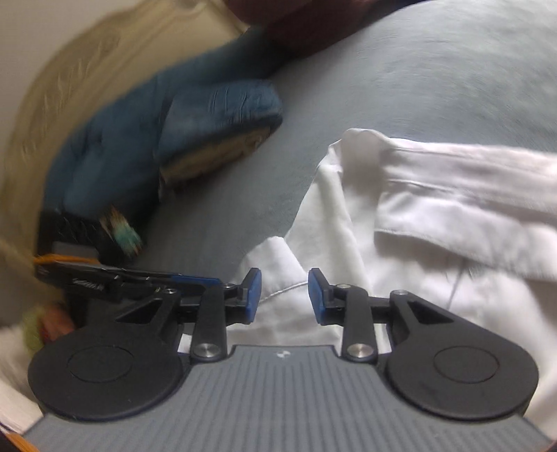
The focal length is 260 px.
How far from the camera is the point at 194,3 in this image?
3.139 feet

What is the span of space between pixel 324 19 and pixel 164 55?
84.1 cm

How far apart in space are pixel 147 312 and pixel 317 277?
0.073 meters

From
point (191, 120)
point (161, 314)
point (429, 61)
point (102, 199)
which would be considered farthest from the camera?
point (102, 199)

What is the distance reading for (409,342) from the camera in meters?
0.057

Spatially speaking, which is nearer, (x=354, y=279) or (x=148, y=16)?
(x=354, y=279)

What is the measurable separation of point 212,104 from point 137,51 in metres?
0.907

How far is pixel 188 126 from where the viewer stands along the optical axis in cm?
45.6

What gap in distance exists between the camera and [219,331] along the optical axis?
0.217 ft

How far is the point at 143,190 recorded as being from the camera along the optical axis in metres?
0.664

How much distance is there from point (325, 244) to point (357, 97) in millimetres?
195

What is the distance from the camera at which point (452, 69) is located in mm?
188

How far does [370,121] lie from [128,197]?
67.5 cm

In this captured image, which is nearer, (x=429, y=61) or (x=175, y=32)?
(x=429, y=61)

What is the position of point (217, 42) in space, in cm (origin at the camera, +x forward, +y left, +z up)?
(108.4, 33.8, 90.7)

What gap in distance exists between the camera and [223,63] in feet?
2.519

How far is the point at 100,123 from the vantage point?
76.2 cm

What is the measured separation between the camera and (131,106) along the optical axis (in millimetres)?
749

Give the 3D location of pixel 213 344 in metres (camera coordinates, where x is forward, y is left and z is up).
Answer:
(0.061, 0.019, -0.033)

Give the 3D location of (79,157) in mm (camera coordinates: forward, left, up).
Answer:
(778, 812, 243)

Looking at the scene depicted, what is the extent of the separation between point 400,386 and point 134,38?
1455 millimetres

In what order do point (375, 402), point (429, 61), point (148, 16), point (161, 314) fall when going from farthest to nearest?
point (148, 16), point (429, 61), point (161, 314), point (375, 402)

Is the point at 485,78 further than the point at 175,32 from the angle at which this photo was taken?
No
